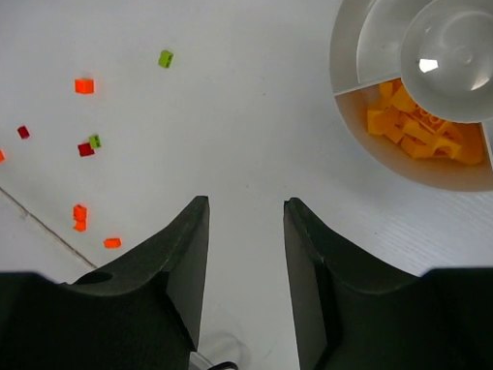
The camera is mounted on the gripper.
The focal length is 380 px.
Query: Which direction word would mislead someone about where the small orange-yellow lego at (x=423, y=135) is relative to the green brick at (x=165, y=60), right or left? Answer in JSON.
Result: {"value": "left"}
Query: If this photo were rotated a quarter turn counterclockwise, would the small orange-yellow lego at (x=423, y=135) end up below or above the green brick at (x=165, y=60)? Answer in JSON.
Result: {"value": "above"}
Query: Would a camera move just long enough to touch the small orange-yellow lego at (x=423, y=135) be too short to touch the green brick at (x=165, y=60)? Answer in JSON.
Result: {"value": "yes"}
